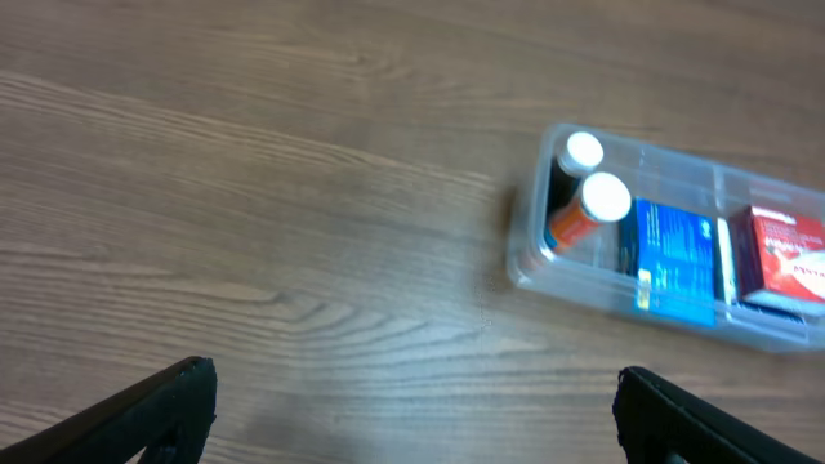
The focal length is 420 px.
The real width of the blue box at <665, 250> is roughly 86 mm.
Relative to the camera, the blue box at <665, 250> sits at a depth of 401 mm.
From the red box at <777, 237> to the blue box at <665, 250> it is 93 mm.
